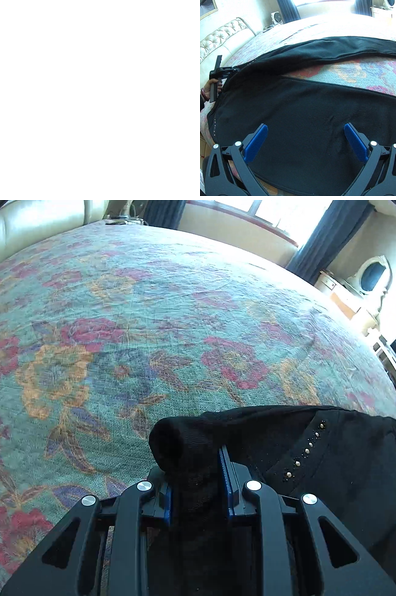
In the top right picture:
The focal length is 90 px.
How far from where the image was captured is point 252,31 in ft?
3.859

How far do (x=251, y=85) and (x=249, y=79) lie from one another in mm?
28

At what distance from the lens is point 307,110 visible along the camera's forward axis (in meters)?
0.138

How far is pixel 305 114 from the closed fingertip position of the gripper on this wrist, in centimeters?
1.4

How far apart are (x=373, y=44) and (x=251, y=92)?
391 millimetres

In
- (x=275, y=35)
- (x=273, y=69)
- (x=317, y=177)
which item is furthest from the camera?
(x=275, y=35)

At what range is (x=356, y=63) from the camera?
16.3 cm

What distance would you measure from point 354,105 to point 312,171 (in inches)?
4.25

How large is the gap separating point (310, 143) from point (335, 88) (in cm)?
9.4

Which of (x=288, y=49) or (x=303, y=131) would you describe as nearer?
(x=303, y=131)

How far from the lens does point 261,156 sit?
0.115 metres

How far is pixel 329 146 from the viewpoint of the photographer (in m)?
0.099

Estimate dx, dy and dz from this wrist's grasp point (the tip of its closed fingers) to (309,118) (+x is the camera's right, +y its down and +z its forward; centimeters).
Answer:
(0.5, -0.7, 0.1)

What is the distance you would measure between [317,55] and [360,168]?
0.225 m

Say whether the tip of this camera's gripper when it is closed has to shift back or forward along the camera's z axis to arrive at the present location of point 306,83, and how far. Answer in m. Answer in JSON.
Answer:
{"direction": "forward", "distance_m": 0.040}

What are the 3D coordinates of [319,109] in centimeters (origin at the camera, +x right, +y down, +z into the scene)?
(3.1, 1.7, 13.2)

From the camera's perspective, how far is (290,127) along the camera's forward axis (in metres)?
0.131

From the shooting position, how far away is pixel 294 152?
0.354ft

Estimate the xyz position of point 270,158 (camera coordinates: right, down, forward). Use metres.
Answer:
(-0.043, 0.089, 0.111)

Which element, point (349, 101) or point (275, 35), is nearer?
point (349, 101)

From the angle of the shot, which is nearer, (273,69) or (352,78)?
(352,78)

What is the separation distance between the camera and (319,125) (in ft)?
0.391

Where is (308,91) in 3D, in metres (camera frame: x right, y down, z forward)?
(0.018, -0.011, 0.157)

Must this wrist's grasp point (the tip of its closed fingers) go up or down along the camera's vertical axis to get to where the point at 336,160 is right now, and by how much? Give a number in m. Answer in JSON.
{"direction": "down", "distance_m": 0.039}

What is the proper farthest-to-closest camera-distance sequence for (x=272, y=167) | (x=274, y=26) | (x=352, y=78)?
(x=274, y=26) → (x=352, y=78) → (x=272, y=167)

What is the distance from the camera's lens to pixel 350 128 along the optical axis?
0.086 meters

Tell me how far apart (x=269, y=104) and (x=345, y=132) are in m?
0.136
